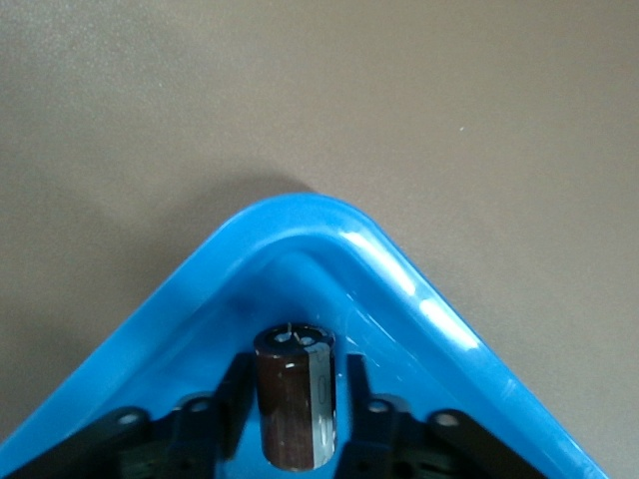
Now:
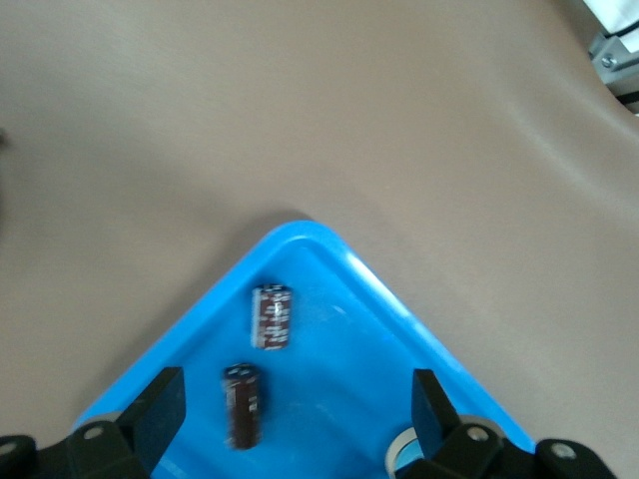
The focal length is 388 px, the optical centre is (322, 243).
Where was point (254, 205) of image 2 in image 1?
[193, 162]
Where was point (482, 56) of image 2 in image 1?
out of view
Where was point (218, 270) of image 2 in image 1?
[119, 305]
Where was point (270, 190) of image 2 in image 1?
[228, 129]
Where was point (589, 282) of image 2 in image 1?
out of view
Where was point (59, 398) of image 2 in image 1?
out of view
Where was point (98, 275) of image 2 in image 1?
out of view
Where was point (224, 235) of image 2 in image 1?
[128, 228]
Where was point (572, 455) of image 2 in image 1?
on the gripper
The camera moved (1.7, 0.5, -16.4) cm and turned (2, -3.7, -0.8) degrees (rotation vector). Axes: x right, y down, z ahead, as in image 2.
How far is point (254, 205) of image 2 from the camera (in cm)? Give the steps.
In image 1: (193, 162)
Lens distortion: small
Without the rotation = (193, 162) rotated by (-2, 3.7, 0.8) degrees = (222, 176)
Shift in x = 222 - 254 = -32 px
Pixels from centre = 222 - 322 = -100 px
Depth = (focal length · move right - pixels from centre · move ahead) / shift = (388 · 1.7 - (-100) · (-16.4)) / (-32) = (659.6 - 1640) / (-32) = -980.4 / (-32) = 30.6 cm
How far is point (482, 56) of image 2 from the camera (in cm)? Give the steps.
In image 1: out of view, so can't triangulate
Depth ≈ 31.9 cm
